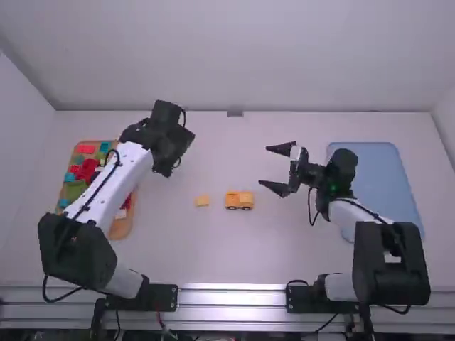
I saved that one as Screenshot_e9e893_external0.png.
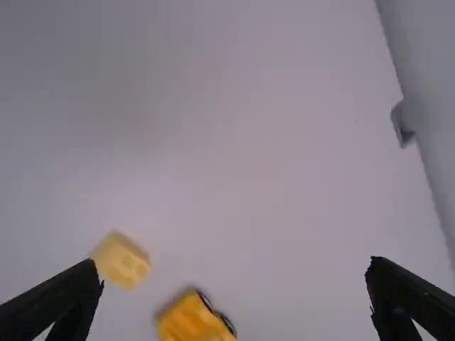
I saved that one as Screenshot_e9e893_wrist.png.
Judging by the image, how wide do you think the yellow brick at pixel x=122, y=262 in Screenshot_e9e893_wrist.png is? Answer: About 5.4 cm across.
